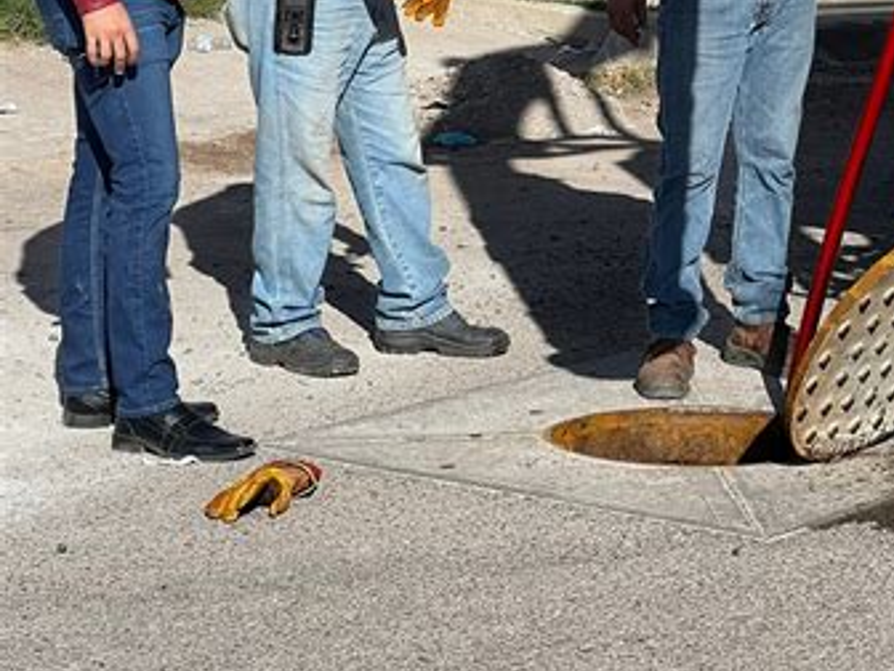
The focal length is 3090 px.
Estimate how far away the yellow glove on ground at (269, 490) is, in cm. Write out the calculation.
Endpoints: (216, 522), (313, 463)
Real size ~ 23.5 cm
Apparent size = sqrt((313 - 216)**2 + (522 - 463)**2) = 114 px
Depth = focal length * real size / apparent size = 3090 * 23.5 / 114 = 637.0 cm
